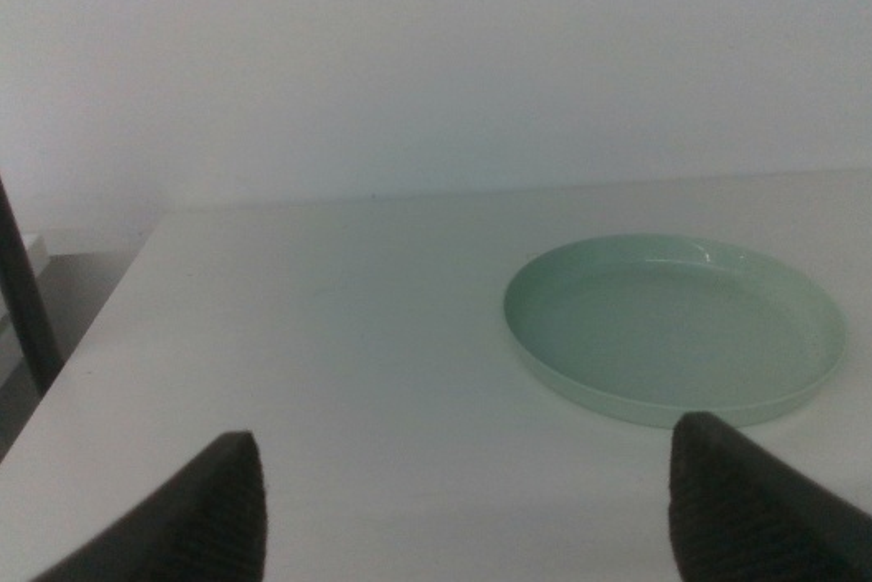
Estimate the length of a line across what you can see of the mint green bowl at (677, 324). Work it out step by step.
Actual size ≈ 17.9 cm
Edges: (511, 330), (844, 330)
Apparent size = 844 - 511 = 333 px
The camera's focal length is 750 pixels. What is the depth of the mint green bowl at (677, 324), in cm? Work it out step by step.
Depth = focal length * actual size / apparent size = 750 * 17.9 / 333 = 40.3 cm
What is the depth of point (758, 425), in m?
0.359
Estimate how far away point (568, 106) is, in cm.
59.9
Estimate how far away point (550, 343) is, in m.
0.426
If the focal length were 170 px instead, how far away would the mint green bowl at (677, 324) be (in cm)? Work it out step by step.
Depth = focal length * actual size / apparent size = 170 * 17.9 / 333 = 9.1 cm
